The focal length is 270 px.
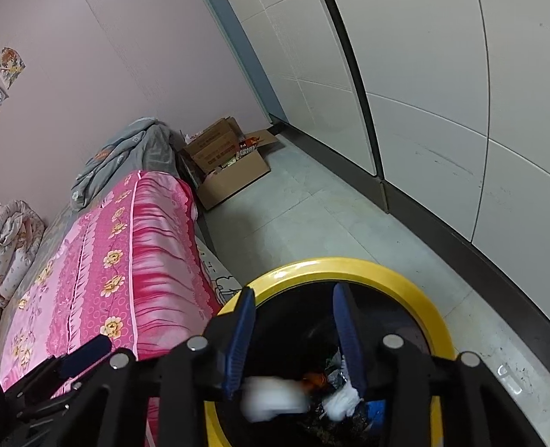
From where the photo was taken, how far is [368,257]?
89.1 cm

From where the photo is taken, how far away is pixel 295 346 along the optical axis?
38.1 centimetres

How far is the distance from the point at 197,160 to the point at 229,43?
76.8 cm

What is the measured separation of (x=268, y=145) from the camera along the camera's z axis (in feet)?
5.756

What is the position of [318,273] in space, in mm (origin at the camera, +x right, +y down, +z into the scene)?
(49, 58, 296)

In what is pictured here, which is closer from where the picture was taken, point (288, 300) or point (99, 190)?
point (288, 300)

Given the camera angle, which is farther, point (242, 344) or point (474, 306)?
point (474, 306)

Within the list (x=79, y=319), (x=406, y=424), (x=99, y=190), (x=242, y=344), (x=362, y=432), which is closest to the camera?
(x=406, y=424)

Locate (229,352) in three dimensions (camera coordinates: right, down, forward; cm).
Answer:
(-1.6, 4.4, 8.2)

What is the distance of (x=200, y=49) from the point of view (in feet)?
4.326

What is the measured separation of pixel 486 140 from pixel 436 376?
1.521 feet

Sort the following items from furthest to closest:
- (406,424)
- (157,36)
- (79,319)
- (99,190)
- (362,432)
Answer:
(157,36)
(99,190)
(79,319)
(362,432)
(406,424)

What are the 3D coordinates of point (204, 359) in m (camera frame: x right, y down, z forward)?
(-0.024, 0.045, 0.078)

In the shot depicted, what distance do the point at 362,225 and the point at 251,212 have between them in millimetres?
573

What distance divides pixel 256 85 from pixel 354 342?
1.667 metres

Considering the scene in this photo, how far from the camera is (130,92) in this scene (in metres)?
1.310

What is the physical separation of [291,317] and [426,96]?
474 mm

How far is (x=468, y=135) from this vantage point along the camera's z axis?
37.4 centimetres

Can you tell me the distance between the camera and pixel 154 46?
1.202 metres

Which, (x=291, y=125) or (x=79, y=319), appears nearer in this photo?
(x=79, y=319)

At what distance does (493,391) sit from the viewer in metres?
0.046

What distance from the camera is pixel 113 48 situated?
1.099 metres

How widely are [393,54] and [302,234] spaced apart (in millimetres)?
793
